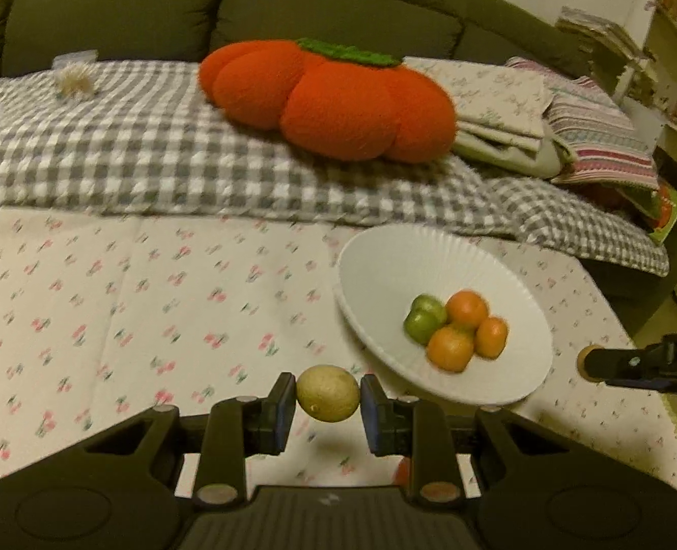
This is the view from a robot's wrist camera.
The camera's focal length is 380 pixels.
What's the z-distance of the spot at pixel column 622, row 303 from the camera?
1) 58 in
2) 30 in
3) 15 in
2)
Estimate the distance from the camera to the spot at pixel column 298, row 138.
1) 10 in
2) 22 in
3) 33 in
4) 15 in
4)
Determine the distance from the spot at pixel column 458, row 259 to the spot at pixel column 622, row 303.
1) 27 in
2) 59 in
1)
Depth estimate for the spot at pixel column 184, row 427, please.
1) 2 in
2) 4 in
2)
